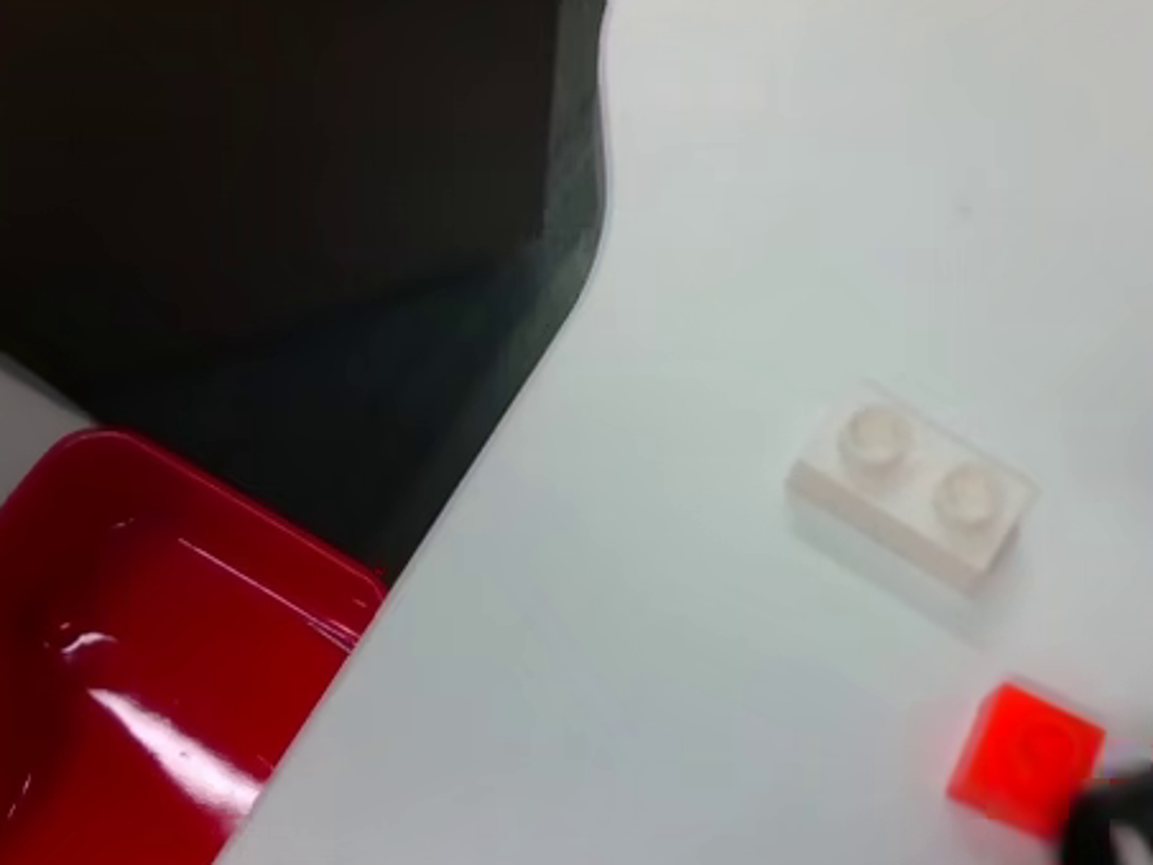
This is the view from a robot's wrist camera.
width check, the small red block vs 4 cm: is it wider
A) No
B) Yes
A
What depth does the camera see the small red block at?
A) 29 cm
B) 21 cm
B
